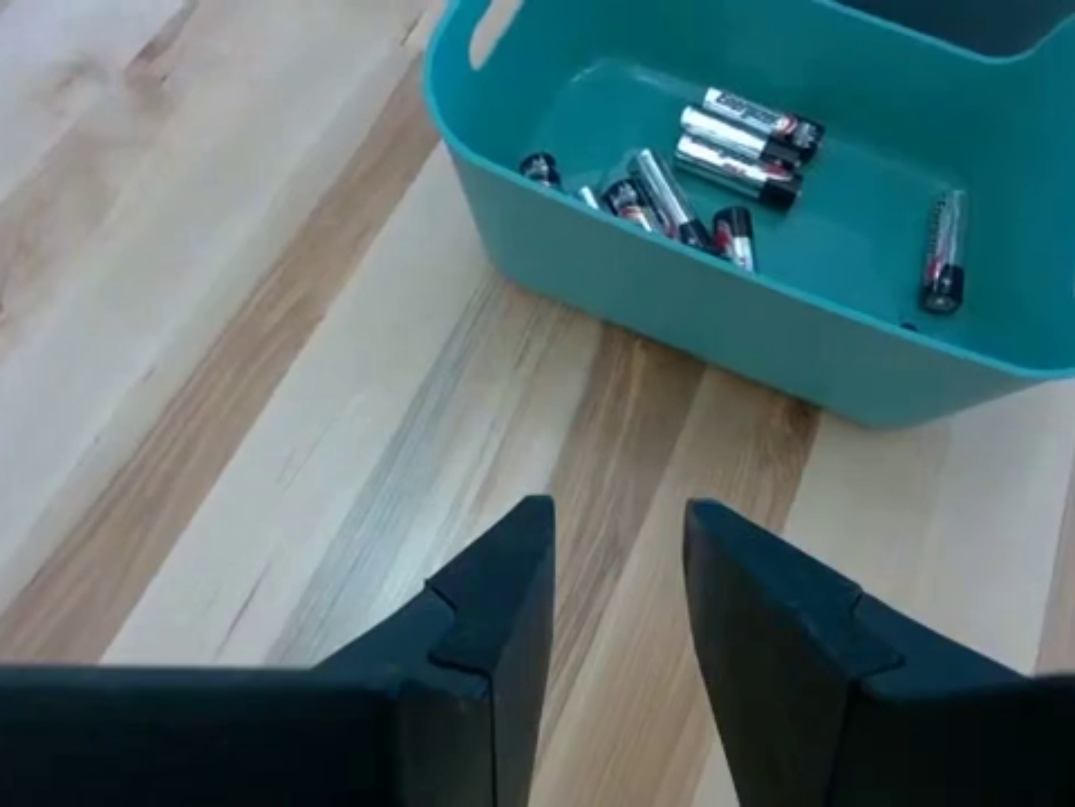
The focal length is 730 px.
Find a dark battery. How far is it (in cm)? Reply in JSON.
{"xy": [733, 220], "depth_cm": 26.2}
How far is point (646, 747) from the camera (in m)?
0.21
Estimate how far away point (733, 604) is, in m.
0.08
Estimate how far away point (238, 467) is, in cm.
23.7
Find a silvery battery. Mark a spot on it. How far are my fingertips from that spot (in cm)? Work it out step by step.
Where the fingertips would meet: at (625, 539), depth ≈ 11.0 cm
Silvery battery: at (702, 124), depth ≈ 28.0 cm
Ahead = object depth - fingertip depth = 28.0 - 11.0 = 17.0 cm
Right of the fingertips ≈ 4.6 cm
Down from the fingertips ≈ -13.1 cm
Total distance = √(ahead² + right² + down²) = √(17.0² + 4.6² + (-13.1)²) = 21.9 cm
